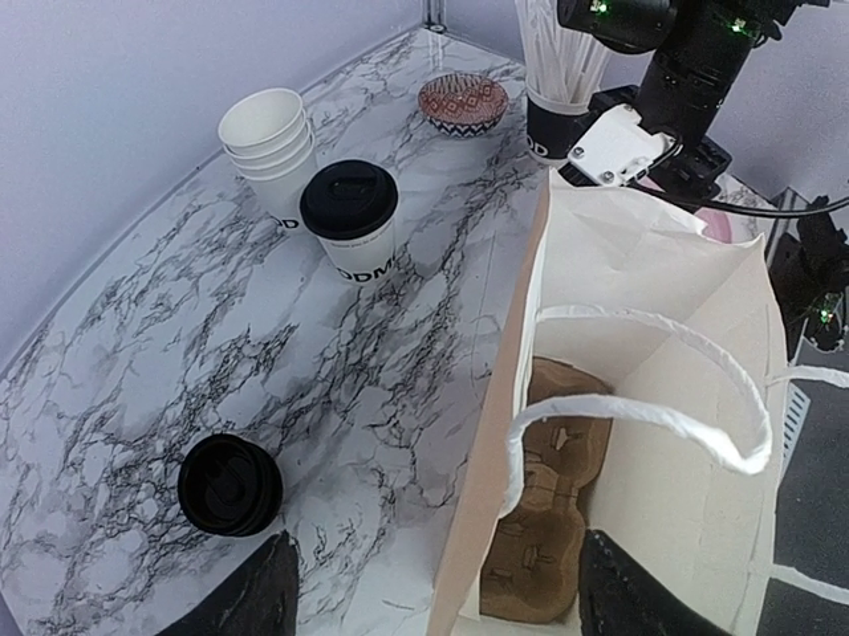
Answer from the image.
**How far sideways, vertically and forward or back is the paper bag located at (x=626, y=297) from the tool tip?
(a) left by 10.7 cm, up by 0.4 cm, forward by 15.9 cm
(b) right by 10.7 cm, up by 0.4 cm, forward by 15.9 cm**
(b) right by 10.7 cm, up by 0.4 cm, forward by 15.9 cm

